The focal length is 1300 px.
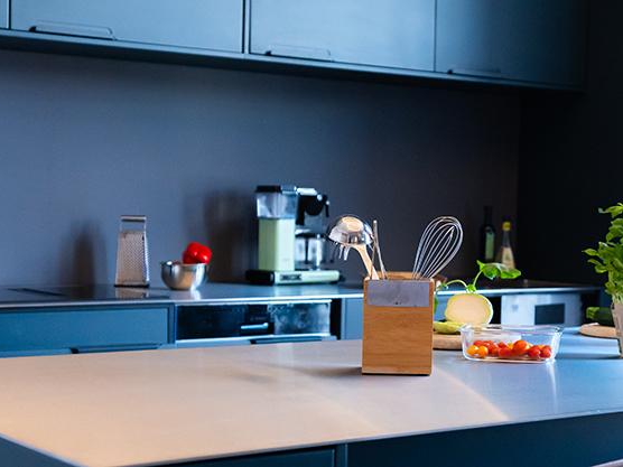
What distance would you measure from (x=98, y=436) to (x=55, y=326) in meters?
2.03

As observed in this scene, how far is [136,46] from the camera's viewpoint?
12.4 ft

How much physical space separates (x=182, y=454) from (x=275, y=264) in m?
2.93

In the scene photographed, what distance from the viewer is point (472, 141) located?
4937mm

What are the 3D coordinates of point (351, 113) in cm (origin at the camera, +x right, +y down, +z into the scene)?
(14, -43, 464)

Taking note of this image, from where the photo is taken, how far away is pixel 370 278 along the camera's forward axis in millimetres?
2029

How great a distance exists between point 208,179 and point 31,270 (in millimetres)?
661

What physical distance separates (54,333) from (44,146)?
0.85m

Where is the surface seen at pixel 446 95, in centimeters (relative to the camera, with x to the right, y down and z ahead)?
(51, -52, 485)

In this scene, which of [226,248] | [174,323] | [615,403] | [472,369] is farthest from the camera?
[226,248]

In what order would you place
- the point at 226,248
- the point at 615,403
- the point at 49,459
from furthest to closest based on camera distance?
the point at 226,248 → the point at 615,403 → the point at 49,459

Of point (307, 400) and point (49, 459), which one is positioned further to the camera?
point (307, 400)

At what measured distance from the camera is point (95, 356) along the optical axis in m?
2.27

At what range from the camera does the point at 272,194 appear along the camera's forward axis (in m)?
4.30

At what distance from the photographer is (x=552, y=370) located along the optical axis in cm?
209

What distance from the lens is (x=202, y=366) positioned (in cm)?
213

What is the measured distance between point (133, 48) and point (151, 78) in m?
0.45

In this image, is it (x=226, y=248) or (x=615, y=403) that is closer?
(x=615, y=403)

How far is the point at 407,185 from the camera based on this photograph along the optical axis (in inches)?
189

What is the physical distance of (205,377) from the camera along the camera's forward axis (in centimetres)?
199

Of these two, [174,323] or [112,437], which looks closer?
[112,437]

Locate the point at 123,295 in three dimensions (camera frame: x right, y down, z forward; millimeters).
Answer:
(-528, 174, 3740)

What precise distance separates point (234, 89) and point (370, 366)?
2.50 metres
